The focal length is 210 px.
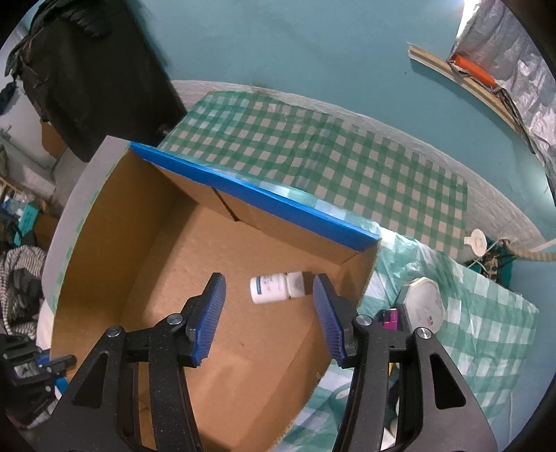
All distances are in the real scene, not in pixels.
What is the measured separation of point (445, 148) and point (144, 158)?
2.708ft

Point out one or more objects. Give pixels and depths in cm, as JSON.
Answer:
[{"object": "box", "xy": [156, 243], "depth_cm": 25.0}, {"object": "round white lidded container", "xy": [422, 308], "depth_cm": 17.2}, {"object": "cloth", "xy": [313, 156], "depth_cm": 63.1}]

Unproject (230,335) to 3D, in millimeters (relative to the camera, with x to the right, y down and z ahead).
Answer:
(-41, 118, 207)

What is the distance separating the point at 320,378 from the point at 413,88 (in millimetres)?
688

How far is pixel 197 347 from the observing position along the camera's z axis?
6.5 centimetres

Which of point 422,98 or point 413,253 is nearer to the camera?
point 413,253

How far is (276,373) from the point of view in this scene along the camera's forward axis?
0.188m

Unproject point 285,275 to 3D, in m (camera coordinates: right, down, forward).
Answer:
(0.015, 0.049, 0.202)

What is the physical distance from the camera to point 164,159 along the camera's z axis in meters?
0.156

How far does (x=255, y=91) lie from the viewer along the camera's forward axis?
750 mm

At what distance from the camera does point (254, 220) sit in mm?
202

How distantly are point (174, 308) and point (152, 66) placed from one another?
107.2 centimetres

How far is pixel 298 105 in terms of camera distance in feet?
2.336

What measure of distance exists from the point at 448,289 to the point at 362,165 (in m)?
0.516

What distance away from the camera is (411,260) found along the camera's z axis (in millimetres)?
207

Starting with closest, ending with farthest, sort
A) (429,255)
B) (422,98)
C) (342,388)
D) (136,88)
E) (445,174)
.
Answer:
1. (342,388)
2. (429,255)
3. (422,98)
4. (445,174)
5. (136,88)

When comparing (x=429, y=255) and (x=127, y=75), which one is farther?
(x=127, y=75)

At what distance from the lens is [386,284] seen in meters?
0.204
